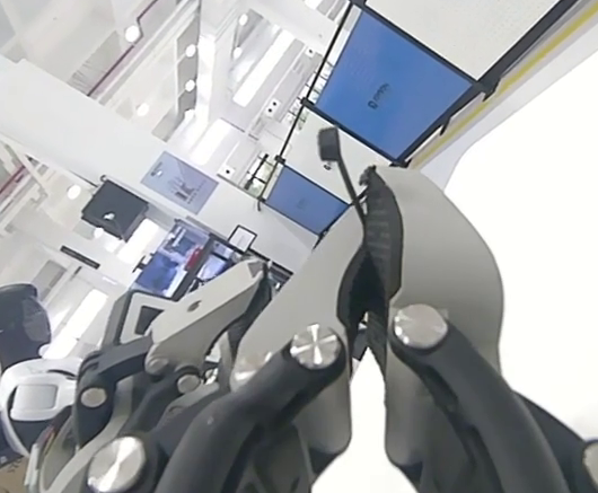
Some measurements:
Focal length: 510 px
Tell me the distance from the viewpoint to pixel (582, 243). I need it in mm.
320 mm.
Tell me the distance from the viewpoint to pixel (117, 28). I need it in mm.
4928 mm.
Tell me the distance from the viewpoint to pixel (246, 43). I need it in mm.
5702 mm.
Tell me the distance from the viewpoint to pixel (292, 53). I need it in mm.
5687 mm.
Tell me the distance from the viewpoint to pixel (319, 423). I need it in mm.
91 mm.
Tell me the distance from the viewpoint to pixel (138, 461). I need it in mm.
81 mm.
